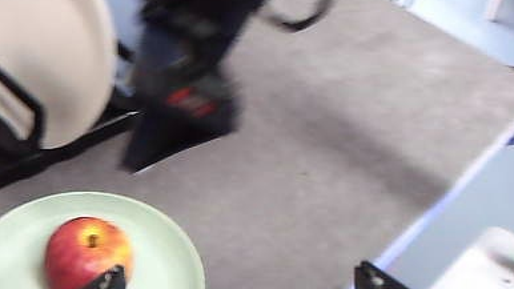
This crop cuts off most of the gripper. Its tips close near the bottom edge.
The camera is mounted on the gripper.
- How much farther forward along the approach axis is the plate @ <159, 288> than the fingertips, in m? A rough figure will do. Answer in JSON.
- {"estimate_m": 0.36}
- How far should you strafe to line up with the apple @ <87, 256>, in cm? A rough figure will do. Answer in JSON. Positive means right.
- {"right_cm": -12}
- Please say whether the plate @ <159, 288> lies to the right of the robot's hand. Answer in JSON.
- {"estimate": false}
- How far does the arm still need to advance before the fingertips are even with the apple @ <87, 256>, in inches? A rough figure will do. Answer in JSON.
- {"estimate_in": 12}
